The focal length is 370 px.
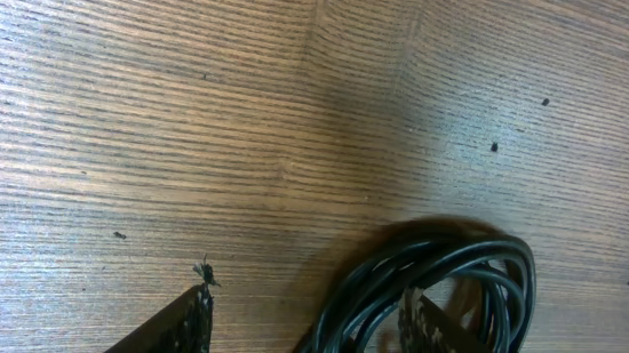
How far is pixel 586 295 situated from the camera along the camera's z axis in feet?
0.718

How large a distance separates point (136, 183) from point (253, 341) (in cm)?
8.7

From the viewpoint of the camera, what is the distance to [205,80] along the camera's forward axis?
12.2 cm

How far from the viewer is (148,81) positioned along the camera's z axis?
0.117 meters

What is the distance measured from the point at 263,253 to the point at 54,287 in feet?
0.250

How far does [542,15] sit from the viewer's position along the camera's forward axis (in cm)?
14.7

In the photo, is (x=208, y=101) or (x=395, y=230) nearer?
(x=208, y=101)

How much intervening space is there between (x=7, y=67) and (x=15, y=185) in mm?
37

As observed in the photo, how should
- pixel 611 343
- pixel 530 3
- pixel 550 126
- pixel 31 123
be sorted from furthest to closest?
1. pixel 611 343
2. pixel 550 126
3. pixel 530 3
4. pixel 31 123

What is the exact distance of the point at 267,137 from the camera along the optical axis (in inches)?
5.29

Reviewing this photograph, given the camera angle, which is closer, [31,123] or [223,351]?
[31,123]

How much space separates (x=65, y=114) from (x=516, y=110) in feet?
0.560

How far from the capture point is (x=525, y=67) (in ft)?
0.502

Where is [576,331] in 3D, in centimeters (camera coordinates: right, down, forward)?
(16.4, 9.7, 23.0)

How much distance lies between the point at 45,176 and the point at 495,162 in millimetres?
175

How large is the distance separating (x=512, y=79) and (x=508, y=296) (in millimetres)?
108

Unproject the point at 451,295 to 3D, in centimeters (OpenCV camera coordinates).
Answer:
(6.9, 6.0, 18.6)

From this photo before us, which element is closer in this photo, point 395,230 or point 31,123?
point 31,123

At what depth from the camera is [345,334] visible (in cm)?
15.9

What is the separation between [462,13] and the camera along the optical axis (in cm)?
13.7

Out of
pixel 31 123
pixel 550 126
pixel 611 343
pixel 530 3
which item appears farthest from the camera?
pixel 611 343

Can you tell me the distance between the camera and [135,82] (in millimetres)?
117

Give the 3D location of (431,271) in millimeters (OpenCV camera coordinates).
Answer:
(50, 41, 158)
